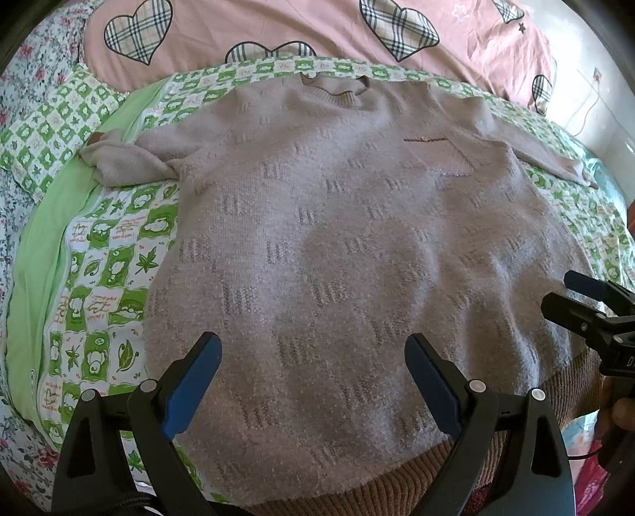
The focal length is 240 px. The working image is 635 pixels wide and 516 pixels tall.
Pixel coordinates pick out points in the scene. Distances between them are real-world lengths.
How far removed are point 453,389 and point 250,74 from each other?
21.67 inches

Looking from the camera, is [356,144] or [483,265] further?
[356,144]

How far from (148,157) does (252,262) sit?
22.5 centimetres

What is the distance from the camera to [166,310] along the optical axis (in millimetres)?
143

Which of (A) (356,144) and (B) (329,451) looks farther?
(A) (356,144)

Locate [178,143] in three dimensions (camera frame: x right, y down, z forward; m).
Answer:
(-0.182, -0.168, 0.267)

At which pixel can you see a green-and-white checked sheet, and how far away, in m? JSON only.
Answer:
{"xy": [103, 278], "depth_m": 0.178}

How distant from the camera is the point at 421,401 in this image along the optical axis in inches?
5.22

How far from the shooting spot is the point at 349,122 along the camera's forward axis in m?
0.277

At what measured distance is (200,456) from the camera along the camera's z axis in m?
0.106

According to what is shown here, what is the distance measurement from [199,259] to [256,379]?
0.090 m

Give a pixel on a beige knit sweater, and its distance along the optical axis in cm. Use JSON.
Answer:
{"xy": [337, 222], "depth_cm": 20.5}

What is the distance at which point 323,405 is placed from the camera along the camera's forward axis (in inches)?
5.29

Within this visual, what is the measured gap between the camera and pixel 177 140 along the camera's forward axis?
0.275 meters

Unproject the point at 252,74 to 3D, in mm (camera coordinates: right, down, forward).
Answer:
(-121, -386, 369)

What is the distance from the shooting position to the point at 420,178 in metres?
0.247

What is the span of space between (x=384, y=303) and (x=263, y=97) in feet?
1.105

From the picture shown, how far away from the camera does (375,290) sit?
174 mm
